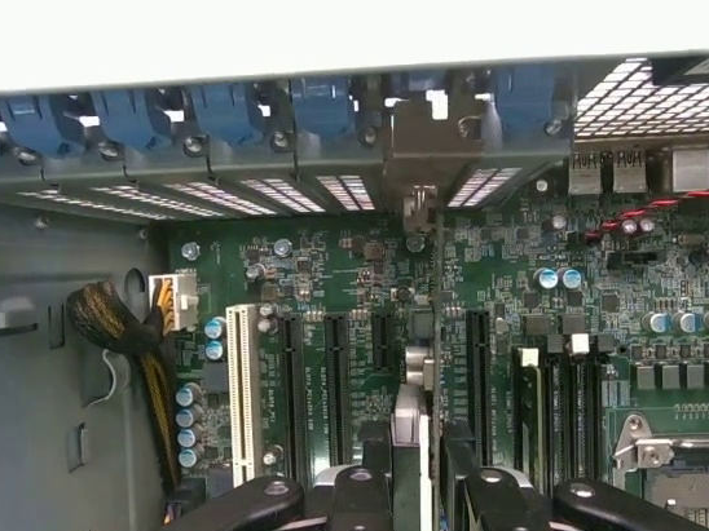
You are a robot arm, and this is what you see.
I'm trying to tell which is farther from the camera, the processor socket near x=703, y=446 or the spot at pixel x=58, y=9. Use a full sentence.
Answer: Between the processor socket near x=703, y=446 and the spot at pixel x=58, y=9, the more distant from the lens is the processor socket near x=703, y=446.
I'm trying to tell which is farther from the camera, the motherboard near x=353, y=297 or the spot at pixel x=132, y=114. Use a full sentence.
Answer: Between the motherboard near x=353, y=297 and the spot at pixel x=132, y=114, the more distant from the lens is the motherboard near x=353, y=297.
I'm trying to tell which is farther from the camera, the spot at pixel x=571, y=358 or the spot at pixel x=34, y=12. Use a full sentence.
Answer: Between the spot at pixel x=571, y=358 and the spot at pixel x=34, y=12, the more distant from the lens is the spot at pixel x=571, y=358.
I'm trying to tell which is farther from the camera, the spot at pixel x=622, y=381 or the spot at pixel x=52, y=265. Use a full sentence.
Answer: Between the spot at pixel x=622, y=381 and the spot at pixel x=52, y=265, the more distant from the lens is the spot at pixel x=622, y=381.
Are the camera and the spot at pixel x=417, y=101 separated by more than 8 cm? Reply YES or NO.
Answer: YES
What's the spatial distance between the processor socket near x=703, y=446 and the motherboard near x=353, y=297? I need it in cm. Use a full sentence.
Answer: The distance of the processor socket near x=703, y=446 from the motherboard near x=353, y=297 is about 15.9 cm.
